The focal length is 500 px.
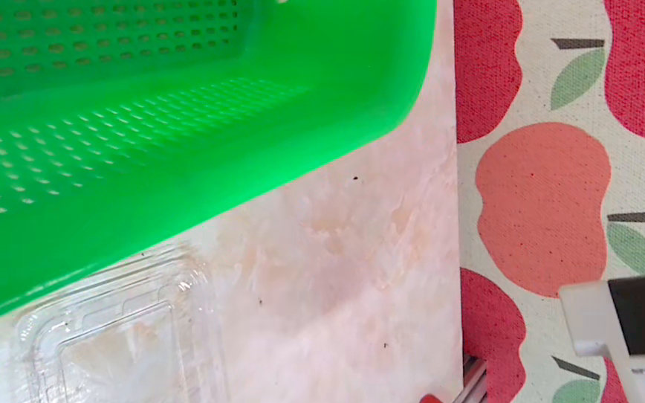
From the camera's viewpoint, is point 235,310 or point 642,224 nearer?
point 235,310

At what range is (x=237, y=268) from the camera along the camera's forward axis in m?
0.299

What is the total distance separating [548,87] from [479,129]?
3.20 inches

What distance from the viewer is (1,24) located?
0.554 ft

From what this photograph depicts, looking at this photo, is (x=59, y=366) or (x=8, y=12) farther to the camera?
(x=59, y=366)

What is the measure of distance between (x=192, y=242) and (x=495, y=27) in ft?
1.559

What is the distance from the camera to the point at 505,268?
0.664 metres

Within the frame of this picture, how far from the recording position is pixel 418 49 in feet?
0.858

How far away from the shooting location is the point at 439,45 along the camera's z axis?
1.741 ft

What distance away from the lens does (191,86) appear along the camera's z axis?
239 mm

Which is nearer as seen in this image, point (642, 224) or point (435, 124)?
point (435, 124)

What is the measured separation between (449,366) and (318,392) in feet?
0.855

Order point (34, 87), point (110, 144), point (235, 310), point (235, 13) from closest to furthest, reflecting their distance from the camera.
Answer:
point (110, 144)
point (34, 87)
point (235, 13)
point (235, 310)

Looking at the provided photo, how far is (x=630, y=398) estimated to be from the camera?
0.779ft

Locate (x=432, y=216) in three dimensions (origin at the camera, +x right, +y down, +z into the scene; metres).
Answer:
(0.103, 0.013, 0.538)

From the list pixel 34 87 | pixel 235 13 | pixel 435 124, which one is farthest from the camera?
pixel 435 124

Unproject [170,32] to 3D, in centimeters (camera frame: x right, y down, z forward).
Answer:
(-7.7, -8.0, 23.8)

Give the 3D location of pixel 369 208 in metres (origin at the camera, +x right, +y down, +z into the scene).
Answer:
(0.034, 0.005, 0.432)

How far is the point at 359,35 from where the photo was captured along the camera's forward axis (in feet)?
0.878

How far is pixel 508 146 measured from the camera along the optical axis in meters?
0.630

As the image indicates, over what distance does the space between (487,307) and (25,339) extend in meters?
0.595

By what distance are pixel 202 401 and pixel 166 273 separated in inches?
3.07

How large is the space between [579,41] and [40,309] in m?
0.565
